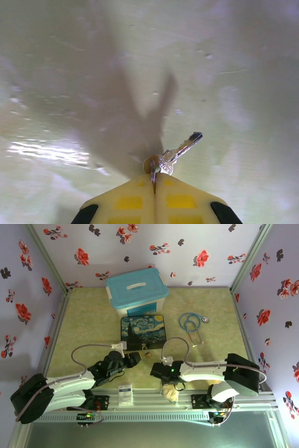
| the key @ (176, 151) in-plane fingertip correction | right by 0.5 inches, then up by 0.5 inches |
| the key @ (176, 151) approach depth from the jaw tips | 0.3 inches |
